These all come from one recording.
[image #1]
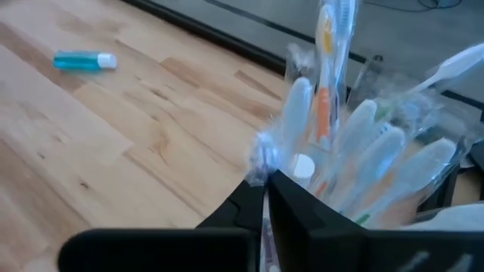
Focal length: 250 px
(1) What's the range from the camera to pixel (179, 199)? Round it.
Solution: 0.28 m.
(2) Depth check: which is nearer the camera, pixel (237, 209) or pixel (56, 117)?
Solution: Pixel (237, 209).
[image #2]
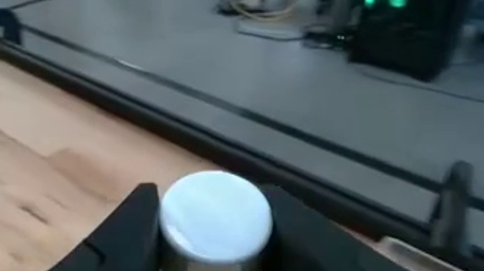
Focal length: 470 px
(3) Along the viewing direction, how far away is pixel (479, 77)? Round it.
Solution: 2.80 m.
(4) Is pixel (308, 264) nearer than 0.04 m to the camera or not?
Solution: Nope.
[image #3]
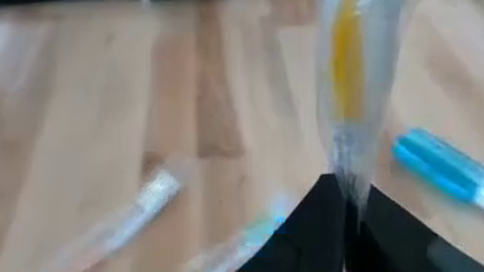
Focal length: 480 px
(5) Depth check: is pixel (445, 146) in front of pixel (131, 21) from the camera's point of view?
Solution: Yep.
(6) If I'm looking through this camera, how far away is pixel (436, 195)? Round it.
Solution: 0.34 m.
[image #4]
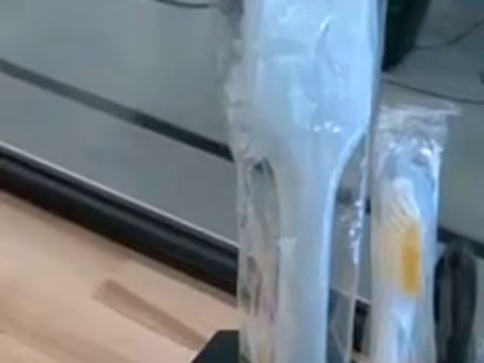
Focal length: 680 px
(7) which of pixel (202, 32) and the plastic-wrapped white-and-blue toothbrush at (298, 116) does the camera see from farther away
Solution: Pixel (202, 32).
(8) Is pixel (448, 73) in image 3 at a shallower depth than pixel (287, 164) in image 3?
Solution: Nope.
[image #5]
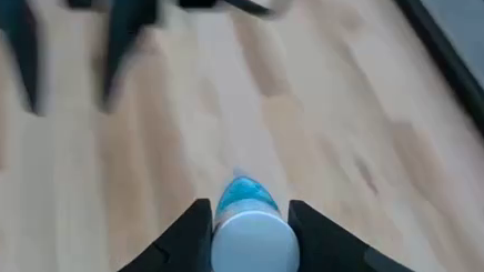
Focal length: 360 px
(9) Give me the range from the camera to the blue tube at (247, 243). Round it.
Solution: 0.09 m.
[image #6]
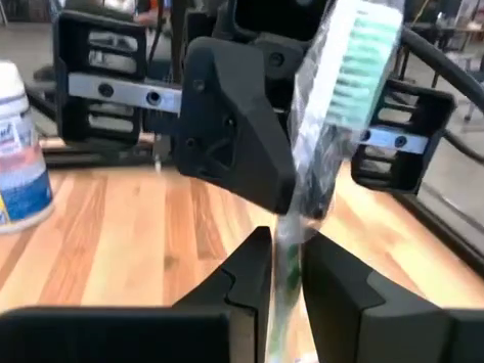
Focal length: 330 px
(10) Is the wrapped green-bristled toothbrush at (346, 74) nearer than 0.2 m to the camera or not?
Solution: Yep.
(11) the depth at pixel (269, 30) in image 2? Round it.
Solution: 3.21 m.
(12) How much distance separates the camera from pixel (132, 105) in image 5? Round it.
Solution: 0.38 m.
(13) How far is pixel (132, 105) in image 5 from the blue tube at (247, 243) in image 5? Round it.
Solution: 0.32 m.
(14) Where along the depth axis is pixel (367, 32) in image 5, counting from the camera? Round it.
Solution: 0.47 m.
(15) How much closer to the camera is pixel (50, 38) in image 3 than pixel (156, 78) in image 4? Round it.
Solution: 1.99 m.
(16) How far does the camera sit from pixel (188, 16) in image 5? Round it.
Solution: 0.45 m.
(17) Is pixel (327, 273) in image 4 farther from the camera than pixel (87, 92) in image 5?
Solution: Nope.
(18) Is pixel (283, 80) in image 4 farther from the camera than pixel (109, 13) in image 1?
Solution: Nope.
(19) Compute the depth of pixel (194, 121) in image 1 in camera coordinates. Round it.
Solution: 0.34 m.
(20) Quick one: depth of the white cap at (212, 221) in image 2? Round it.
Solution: 0.09 m.
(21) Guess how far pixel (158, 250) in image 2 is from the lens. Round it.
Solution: 0.08 m.
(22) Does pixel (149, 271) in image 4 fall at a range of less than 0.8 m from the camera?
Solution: Yep.
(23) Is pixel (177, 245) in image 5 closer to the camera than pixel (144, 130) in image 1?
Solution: Yep.
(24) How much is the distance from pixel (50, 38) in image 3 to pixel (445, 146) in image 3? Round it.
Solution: 0.42 m.
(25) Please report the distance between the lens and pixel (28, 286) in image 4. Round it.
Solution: 0.38 m.
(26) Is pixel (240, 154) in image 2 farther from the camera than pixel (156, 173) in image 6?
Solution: Nope.
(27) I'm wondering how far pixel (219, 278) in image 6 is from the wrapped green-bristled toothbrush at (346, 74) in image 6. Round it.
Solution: 0.06 m.
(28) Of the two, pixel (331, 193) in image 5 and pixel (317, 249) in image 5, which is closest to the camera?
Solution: Pixel (317, 249) in image 5.
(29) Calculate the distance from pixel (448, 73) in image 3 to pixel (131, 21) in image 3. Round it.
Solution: 0.35 m.
